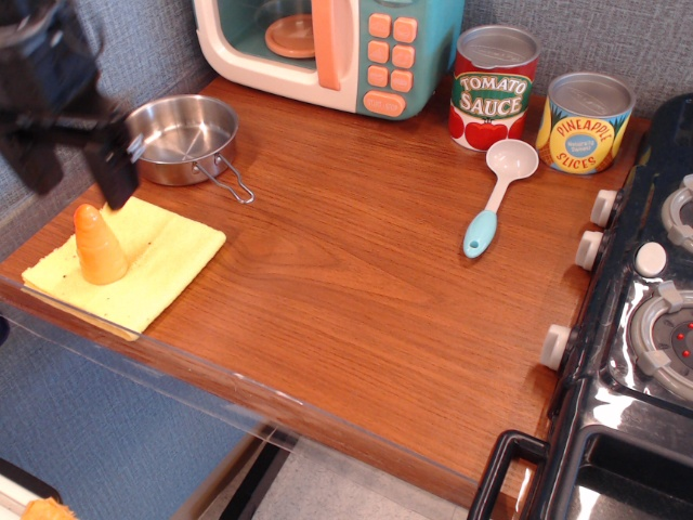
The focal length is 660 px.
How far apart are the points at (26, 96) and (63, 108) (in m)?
0.02
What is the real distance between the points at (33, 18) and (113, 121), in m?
0.06
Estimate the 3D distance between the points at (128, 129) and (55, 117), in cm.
3.6
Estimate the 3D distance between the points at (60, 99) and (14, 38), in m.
0.04
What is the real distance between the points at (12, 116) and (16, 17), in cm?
8.0
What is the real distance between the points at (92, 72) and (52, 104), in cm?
3.5
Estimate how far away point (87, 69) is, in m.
0.36
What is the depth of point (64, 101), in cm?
34.9
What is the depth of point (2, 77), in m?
0.33
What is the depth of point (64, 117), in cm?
34.2
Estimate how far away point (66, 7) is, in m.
0.34
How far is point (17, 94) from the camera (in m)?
0.34
